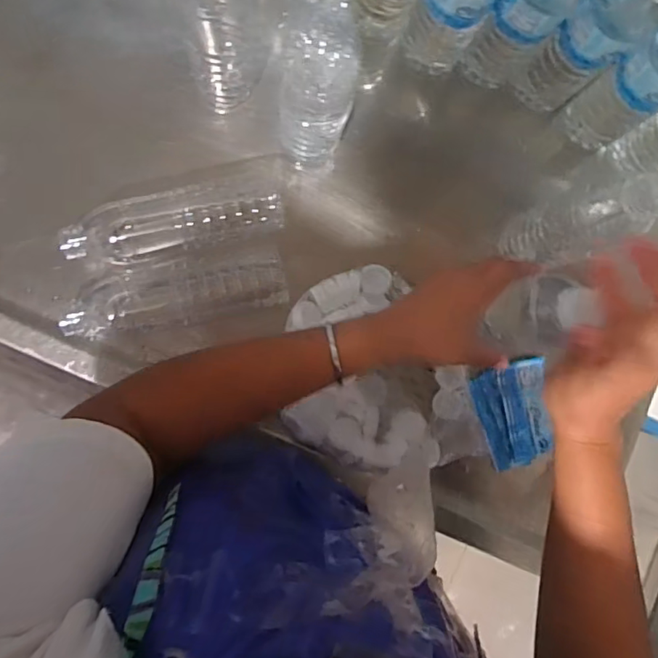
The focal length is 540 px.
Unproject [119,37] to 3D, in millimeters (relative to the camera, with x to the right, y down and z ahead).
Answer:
(-252, -351, 652)

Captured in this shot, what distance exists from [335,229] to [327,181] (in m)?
0.051

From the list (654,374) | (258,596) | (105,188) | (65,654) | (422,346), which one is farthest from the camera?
(105,188)

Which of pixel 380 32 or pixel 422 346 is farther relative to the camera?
pixel 380 32

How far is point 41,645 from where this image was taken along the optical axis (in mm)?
209

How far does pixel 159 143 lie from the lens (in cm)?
71.1

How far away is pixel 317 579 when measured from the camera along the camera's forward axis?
284 millimetres

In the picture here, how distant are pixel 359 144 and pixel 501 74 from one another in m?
0.161

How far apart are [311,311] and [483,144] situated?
28.0 cm

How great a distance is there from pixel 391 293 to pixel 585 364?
230 mm

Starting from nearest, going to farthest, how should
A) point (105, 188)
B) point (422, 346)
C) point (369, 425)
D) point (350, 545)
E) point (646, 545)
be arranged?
point (350, 545)
point (422, 346)
point (369, 425)
point (105, 188)
point (646, 545)

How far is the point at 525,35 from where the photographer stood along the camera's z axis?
46.4 centimetres

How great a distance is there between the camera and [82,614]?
0.752ft

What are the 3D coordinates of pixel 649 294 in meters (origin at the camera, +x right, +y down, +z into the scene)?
(0.202, -0.022, 0.341)

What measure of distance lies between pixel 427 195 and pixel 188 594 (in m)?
0.496

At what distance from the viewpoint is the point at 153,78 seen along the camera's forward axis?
686mm

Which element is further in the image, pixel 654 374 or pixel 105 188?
pixel 105 188

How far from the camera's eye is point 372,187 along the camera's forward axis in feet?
2.011

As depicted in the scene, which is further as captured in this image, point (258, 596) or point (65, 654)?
point (258, 596)

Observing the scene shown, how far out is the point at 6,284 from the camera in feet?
1.697

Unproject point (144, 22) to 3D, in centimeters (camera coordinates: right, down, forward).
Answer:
(-22.0, -36.7, 64.8)

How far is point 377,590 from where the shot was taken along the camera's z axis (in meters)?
0.285

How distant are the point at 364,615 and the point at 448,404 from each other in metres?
0.317
